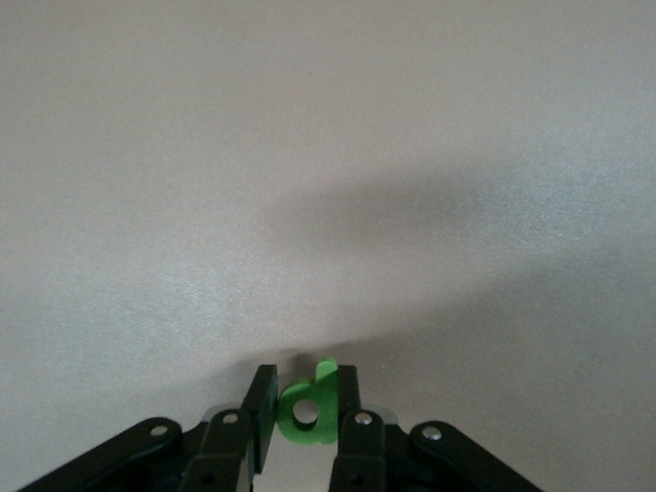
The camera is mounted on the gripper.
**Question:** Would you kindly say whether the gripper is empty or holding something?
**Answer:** Holding something

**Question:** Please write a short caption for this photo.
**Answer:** Black gripper holding a green letter-shaped piece

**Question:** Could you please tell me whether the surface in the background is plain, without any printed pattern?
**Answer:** Yes, the surface is plain.

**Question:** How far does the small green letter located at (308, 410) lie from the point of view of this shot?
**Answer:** Roughly 6.7 inches from the viewpoint.

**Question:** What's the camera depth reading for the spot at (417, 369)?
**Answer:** The spot at (417, 369) sits about 6.8 inches away.

